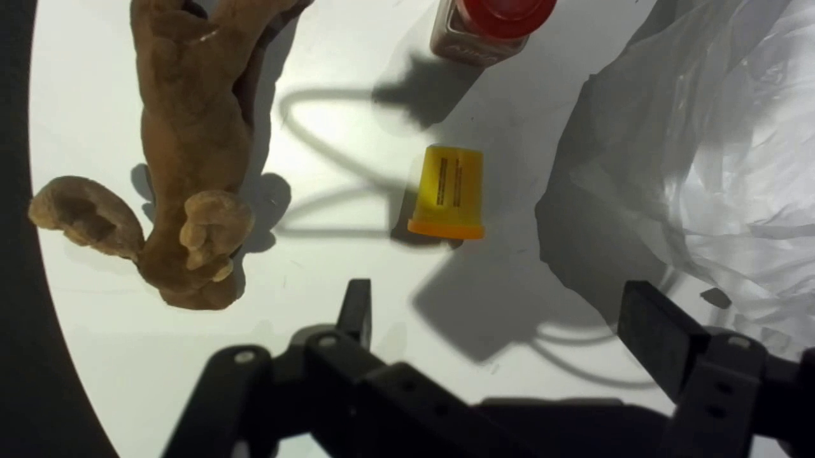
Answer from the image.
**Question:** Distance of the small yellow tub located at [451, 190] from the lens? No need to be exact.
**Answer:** roughly 30 centimeters

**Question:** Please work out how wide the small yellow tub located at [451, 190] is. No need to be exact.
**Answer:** roughly 4 centimeters

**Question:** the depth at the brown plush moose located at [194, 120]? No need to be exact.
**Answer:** roughly 23 centimeters

